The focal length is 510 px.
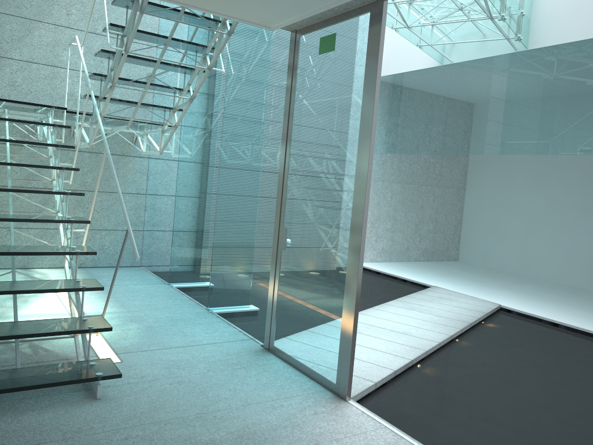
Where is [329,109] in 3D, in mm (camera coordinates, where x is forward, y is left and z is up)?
(2883, -187, 536)

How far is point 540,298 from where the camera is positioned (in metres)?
5.92

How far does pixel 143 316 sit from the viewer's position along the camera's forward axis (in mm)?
3815

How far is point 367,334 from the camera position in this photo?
3.86 metres

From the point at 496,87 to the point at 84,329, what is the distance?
15.7 ft

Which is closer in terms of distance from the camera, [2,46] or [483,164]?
[2,46]

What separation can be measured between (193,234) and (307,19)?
2.22m

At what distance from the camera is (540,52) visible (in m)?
5.15

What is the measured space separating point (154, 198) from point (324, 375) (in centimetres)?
324

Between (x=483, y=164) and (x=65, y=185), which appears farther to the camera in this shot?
(x=483, y=164)

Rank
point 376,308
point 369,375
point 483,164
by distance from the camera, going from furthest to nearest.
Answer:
point 483,164 → point 376,308 → point 369,375

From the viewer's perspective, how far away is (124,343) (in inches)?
126

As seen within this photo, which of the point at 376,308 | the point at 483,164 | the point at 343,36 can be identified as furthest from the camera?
the point at 483,164

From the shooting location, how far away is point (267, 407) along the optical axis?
97.9 inches

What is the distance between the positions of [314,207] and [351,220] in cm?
34

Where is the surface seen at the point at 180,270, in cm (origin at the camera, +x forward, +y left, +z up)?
(470, 106, -61)

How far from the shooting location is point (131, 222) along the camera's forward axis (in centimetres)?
562

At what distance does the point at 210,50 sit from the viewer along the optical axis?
397 centimetres

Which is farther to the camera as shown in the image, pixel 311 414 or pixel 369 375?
pixel 369 375

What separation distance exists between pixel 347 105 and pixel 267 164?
0.88 metres

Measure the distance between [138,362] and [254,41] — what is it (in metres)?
2.29

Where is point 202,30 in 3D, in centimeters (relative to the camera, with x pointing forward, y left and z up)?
(453, 83, 153)

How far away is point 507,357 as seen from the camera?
3.79 m
